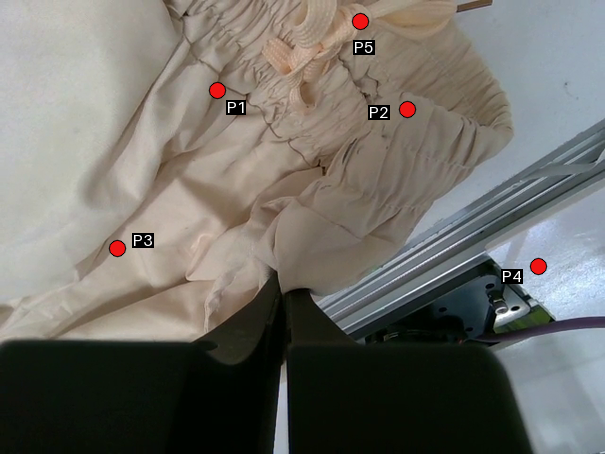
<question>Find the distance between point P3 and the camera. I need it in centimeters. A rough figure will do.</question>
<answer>24</answer>
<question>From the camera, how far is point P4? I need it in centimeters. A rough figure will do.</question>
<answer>26</answer>
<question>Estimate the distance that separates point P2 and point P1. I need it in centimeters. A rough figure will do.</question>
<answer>8</answer>
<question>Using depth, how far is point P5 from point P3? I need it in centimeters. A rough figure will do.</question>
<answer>20</answer>
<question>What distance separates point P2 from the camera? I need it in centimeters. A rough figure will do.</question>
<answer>14</answer>
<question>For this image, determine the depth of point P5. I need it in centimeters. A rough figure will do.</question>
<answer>14</answer>
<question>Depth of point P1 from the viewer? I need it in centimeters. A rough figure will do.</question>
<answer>15</answer>
